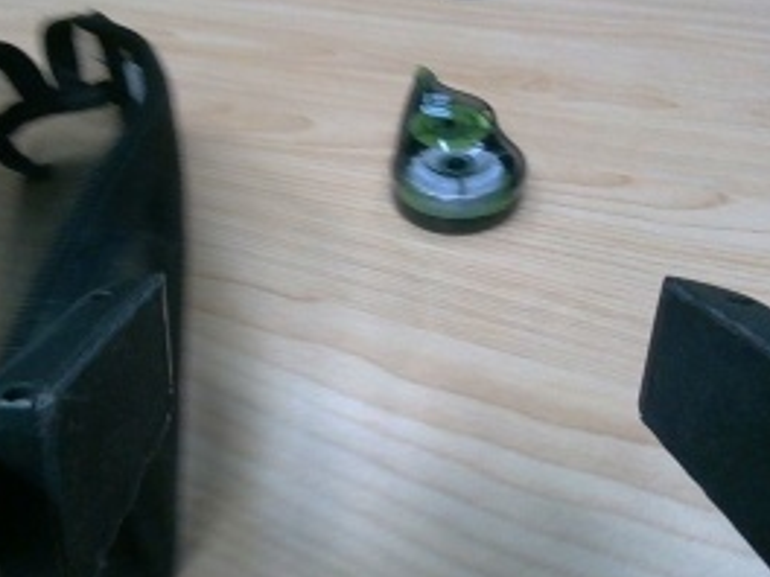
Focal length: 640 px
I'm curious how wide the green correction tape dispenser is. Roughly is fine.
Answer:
5 cm
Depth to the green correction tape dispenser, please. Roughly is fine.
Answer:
23 cm
